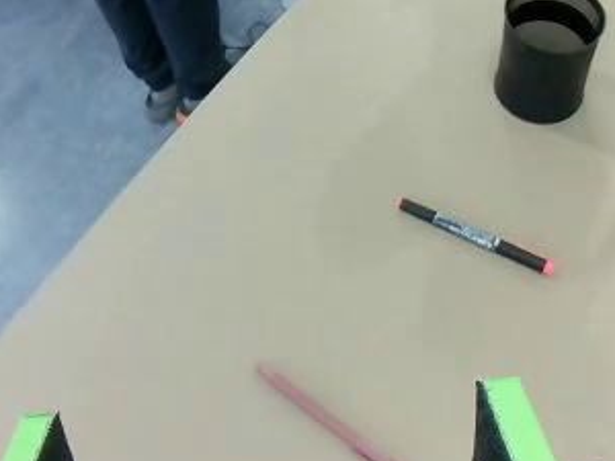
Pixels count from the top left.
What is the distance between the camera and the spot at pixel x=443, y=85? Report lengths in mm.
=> 653 millimeters.
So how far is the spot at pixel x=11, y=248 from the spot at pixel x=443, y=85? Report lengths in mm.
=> 1369 millimeters.
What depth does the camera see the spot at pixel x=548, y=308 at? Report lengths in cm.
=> 55.5 centimeters.
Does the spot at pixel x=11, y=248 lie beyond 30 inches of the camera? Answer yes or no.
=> Yes.
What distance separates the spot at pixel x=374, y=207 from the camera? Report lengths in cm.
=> 60.9 centimeters.
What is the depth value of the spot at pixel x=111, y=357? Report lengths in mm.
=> 579 millimeters.
